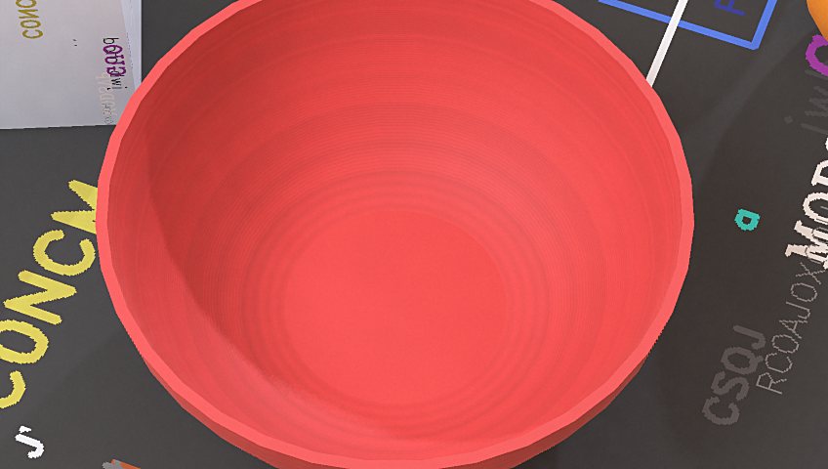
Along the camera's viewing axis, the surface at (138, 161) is 69 cm out.
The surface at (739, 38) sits 76 cm from the camera.
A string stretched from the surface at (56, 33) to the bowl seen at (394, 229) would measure 11 cm.
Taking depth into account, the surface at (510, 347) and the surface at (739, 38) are 13 cm apart.
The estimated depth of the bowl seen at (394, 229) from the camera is 72 cm.
